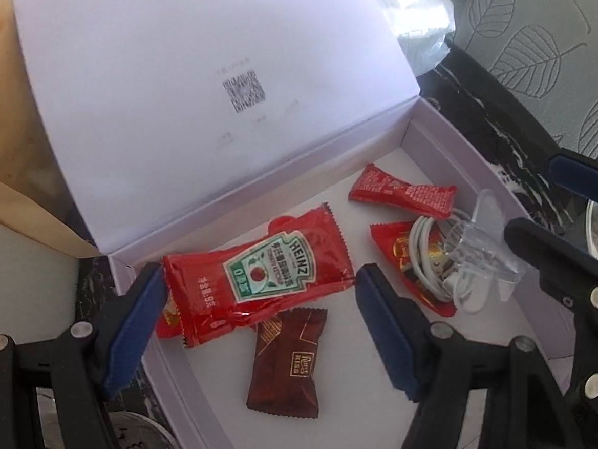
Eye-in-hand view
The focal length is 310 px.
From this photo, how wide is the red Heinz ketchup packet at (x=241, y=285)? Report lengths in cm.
Roughly 3.0 centimeters.
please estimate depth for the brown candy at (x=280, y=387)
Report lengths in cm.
About 15.0 centimeters.
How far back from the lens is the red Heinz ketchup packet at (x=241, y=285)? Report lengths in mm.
About 111 millimeters.
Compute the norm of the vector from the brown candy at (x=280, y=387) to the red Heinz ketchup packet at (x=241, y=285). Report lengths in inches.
The distance is about 3.5 inches.
